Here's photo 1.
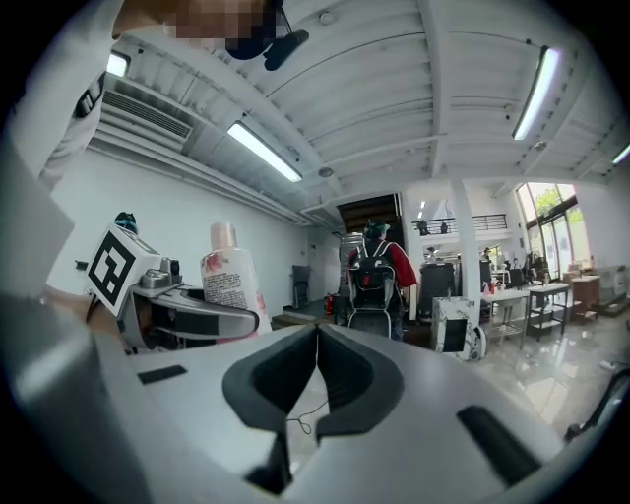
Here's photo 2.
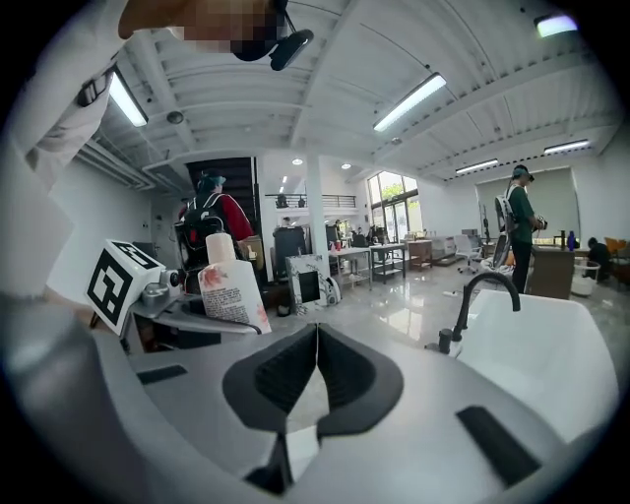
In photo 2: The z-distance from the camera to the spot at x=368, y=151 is 3.05 meters.
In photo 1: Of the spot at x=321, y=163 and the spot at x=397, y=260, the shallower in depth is the spot at x=397, y=260.
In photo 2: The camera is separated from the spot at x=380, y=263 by 3.33 meters.
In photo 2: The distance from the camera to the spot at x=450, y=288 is 2.18 meters.
